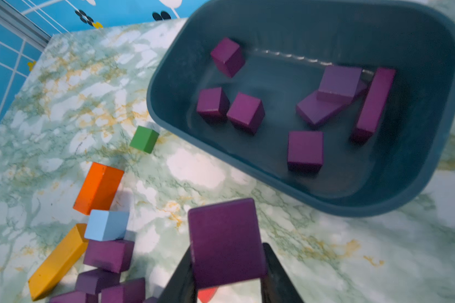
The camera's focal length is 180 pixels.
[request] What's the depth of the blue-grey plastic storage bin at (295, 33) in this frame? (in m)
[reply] 0.202 metres
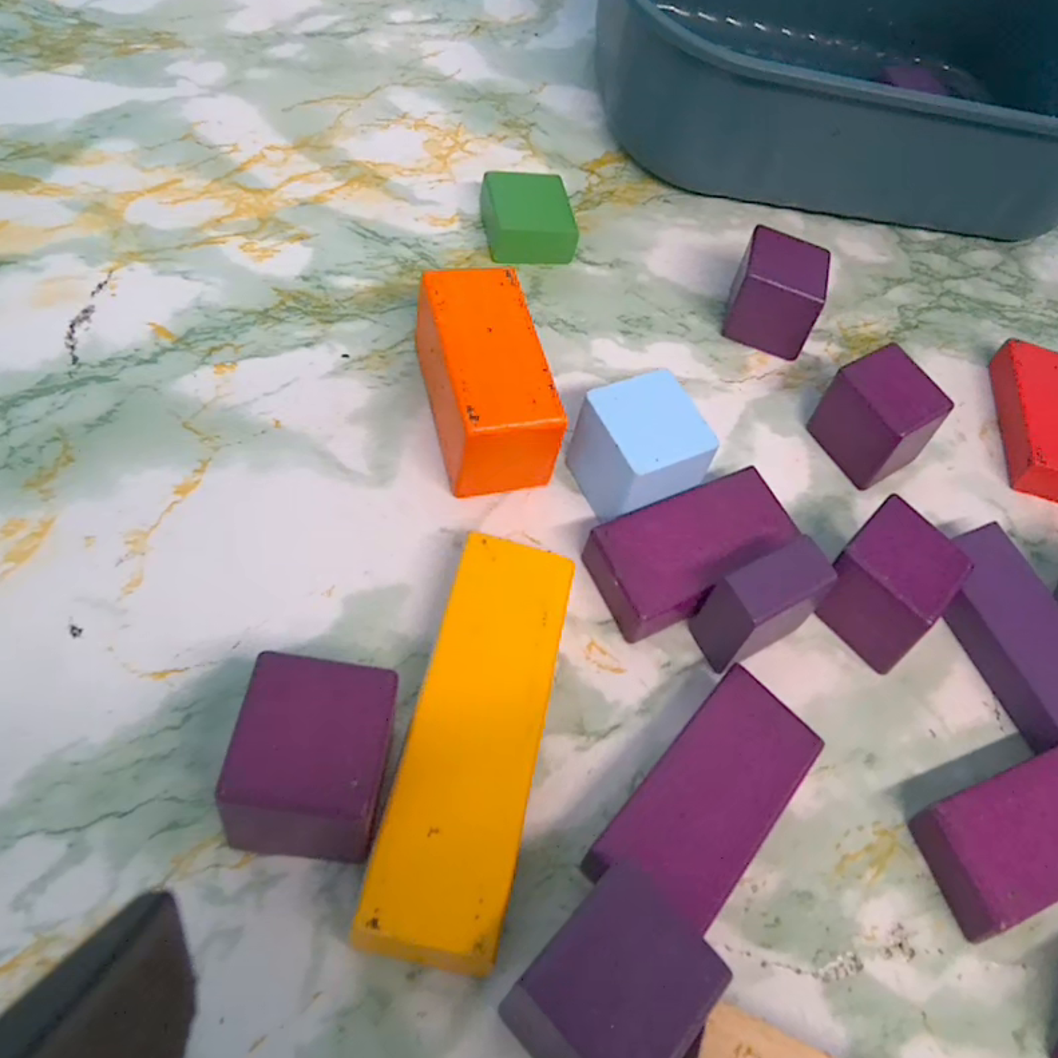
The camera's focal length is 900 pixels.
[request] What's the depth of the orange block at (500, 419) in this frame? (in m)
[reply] 0.243 metres
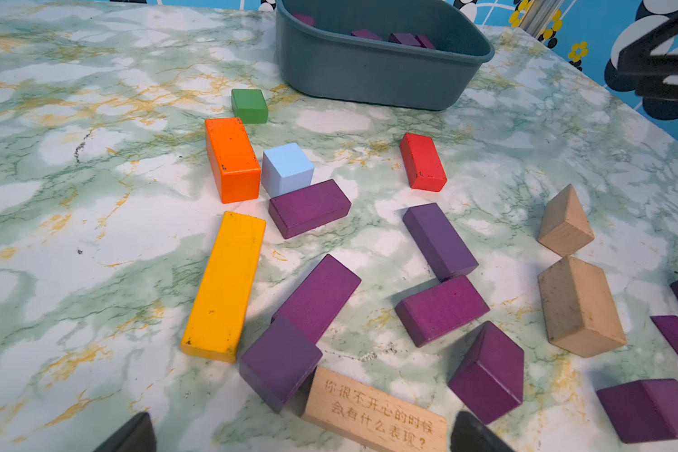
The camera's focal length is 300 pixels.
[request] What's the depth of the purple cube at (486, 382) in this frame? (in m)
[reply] 0.176 metres
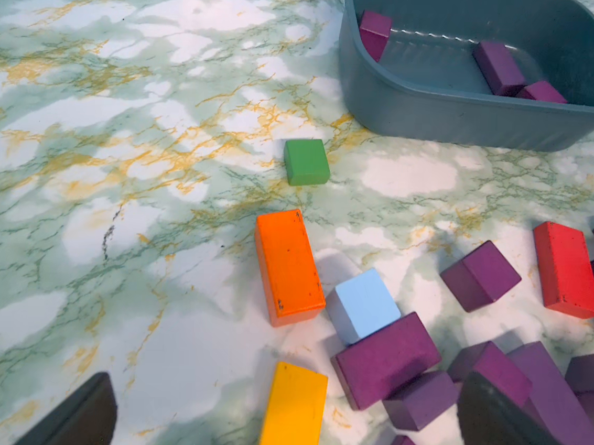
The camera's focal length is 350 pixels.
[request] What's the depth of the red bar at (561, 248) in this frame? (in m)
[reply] 0.259 metres
